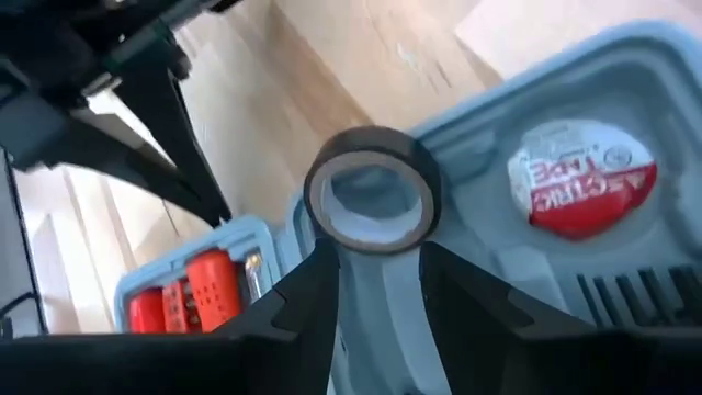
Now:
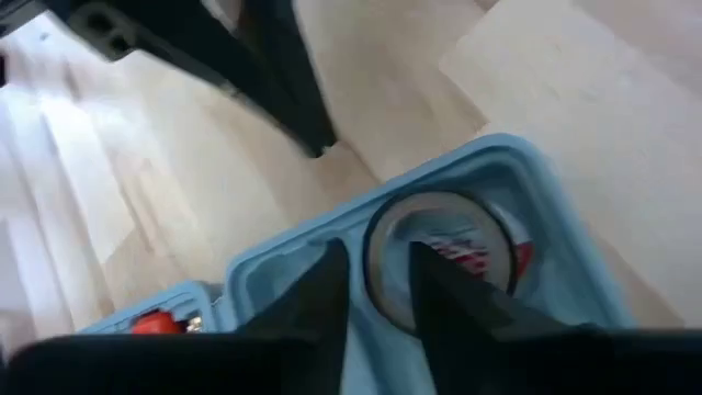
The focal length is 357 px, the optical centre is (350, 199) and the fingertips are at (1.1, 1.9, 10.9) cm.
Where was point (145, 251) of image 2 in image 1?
[173, 235]
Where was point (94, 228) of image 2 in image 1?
[126, 219]
